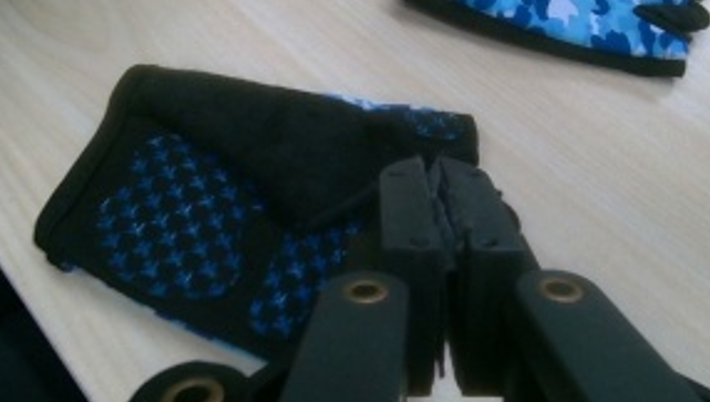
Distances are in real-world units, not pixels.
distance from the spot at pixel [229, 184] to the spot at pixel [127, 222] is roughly 29 millimetres
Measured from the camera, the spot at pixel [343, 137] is 160 millimetres away.
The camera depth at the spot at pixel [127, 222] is 150 millimetres.
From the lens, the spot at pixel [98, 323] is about 148 millimetres away.
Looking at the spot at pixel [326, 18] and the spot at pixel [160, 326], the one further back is the spot at pixel [326, 18].
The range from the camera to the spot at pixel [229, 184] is 157 millimetres.
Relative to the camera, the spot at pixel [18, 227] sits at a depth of 161 millimetres.
